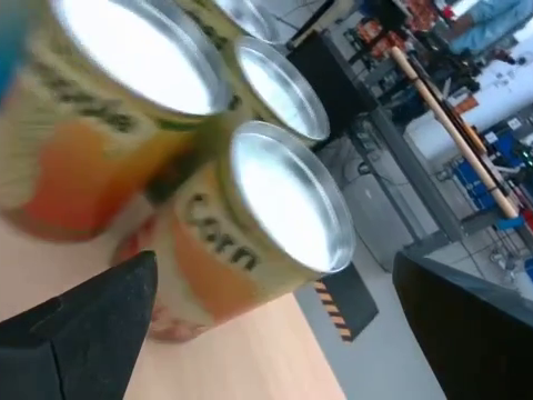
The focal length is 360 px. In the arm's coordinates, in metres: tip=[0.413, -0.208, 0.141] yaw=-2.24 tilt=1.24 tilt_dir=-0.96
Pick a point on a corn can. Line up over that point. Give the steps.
Corn can: at (272, 222)
Where the gripper would land: (128, 360)
Error right in the picture ≈ 0.002 m
Error up in the picture ≈ 0.020 m
Picture right, in the arm's axes = (cos(yaw), sin(yaw)) = (cos(-2.24), sin(-2.24)) = (-0.620, -0.784)
Picture up, in the arm's axes = (-sin(yaw), cos(yaw)) = (0.784, -0.620)
Move = error right * picture right + error up * picture up = 0.002 * (-0.620, -0.784) + 0.020 * (0.784, -0.620) = (0.014, -0.014) m
Goal = tip + move = (0.413, -0.208) + (0.014, -0.014) = (0.427, -0.222) m
Distance to move = sqrt(0.014^2 + (-0.014)^2) = 0.01980 m
Lined up to begin with (within 0.02 m)? 0.01980 < 0.02, so yes
